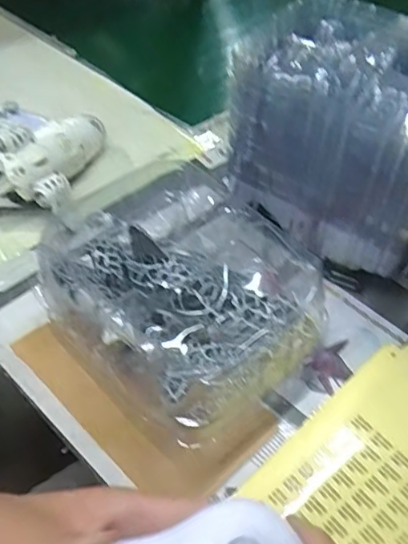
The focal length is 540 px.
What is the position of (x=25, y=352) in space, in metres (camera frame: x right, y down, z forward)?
(-0.148, 0.068, 0.454)

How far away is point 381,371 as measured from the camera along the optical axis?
440 mm

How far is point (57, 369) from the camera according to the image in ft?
1.465

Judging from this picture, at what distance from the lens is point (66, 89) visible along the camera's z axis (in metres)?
0.802

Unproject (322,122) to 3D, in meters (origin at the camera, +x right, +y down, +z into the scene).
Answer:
(0.092, -0.114, 0.418)

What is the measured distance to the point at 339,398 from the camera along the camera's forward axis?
1.389 ft

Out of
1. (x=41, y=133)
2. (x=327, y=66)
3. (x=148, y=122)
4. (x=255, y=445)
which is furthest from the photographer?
(x=148, y=122)

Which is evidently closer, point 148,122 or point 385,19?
point 385,19

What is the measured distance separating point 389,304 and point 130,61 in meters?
1.187

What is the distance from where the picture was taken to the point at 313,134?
0.431 m

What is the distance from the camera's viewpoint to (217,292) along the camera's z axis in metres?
0.414

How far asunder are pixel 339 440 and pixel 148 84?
1.361 m

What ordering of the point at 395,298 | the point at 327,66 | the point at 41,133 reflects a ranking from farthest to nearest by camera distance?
the point at 41,133 > the point at 395,298 > the point at 327,66

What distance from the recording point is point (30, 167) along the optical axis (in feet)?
1.723

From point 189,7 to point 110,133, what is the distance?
3.082 ft

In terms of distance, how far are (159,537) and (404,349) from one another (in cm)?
30.3

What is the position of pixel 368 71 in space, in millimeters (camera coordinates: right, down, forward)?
(129, -156, 426)

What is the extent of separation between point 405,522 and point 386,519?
0.044 feet

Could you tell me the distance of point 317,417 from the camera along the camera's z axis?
41.2 centimetres

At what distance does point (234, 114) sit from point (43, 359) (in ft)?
0.863

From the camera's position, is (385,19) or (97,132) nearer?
(385,19)

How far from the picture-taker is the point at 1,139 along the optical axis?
52.0cm

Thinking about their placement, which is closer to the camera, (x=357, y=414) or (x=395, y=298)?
(x=357, y=414)
